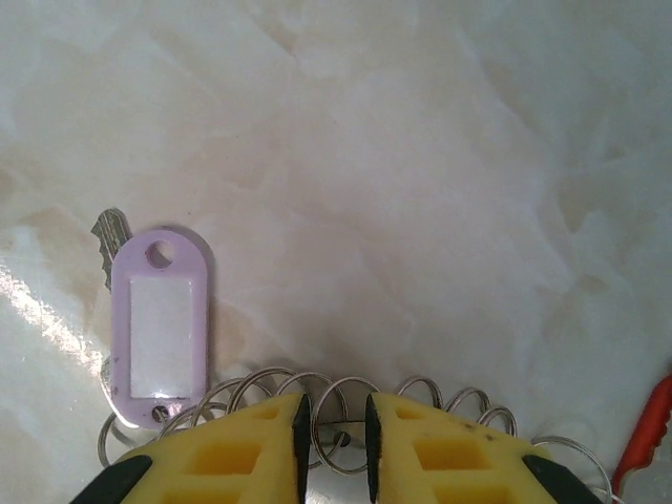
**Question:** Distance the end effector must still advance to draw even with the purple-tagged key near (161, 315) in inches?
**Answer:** 0.6 inches

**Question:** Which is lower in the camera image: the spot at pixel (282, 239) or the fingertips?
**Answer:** the fingertips

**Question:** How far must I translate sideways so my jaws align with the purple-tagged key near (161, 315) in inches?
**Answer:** 1.7 inches left

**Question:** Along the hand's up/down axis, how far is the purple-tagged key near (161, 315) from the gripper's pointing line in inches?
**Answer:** 0.6 inches up

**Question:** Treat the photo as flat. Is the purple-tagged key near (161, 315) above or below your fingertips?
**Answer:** above

